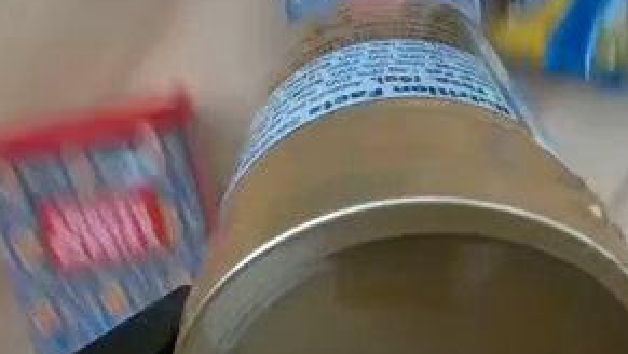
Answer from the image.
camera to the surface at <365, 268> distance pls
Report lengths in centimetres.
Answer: The depth is 7.3 centimetres.
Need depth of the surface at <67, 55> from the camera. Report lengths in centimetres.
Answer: About 25.5 centimetres.
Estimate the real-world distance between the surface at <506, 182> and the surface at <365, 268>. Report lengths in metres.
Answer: 0.018 metres
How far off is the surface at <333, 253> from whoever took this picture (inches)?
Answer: Depth: 2.8 inches.
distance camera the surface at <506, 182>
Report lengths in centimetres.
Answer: Approximately 7.4 centimetres.
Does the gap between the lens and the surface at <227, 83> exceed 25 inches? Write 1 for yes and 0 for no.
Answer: 0
